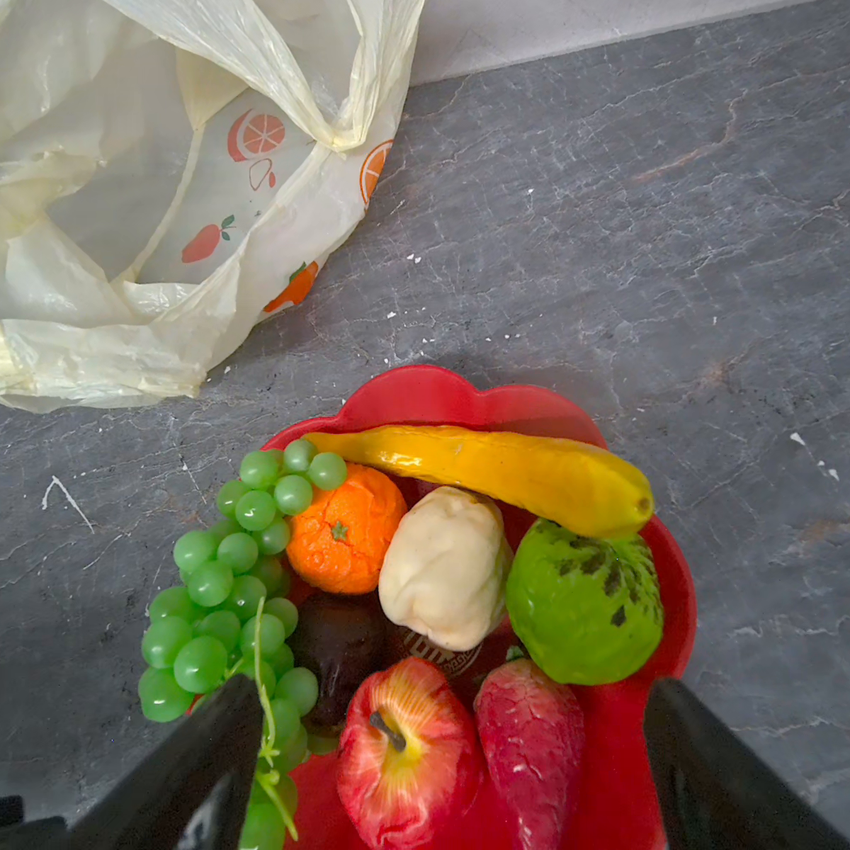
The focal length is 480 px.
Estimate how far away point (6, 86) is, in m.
0.275
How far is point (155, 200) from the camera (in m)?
0.494
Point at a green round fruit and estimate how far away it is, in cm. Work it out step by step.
Pixel: (585, 606)
Edge pixels: (506, 592), (663, 621)
Span in pixels = sqrt((663 - 506)**2 + (621 - 592)**2) = 160 px
True span ~ 6.5 cm
Depth = focal length * true span / span in pixels = 480 * 6.5 / 160 = 19.5 cm
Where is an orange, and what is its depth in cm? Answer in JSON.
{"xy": [344, 529], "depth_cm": 25.1}
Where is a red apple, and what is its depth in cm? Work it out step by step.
Pixel: (410, 759)
Edge pixels: (338, 791), (472, 722)
Span in pixels = sqrt((472 - 338)**2 + (791 - 722)**2) = 151 px
True span ~ 6.0 cm
Depth = focal length * true span / span in pixels = 480 * 6.0 / 151 = 19.1 cm
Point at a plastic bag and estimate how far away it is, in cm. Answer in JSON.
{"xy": [89, 149], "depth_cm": 35.5}
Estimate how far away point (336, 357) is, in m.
0.367
